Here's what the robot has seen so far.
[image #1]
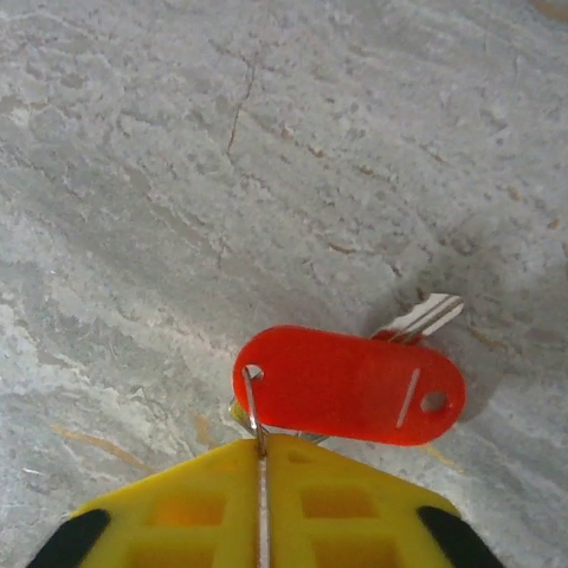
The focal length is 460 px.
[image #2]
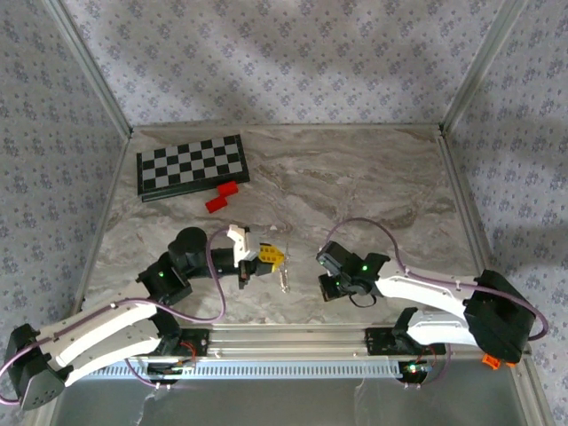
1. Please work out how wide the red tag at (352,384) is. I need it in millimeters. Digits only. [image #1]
20
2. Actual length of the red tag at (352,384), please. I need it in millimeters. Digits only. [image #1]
47
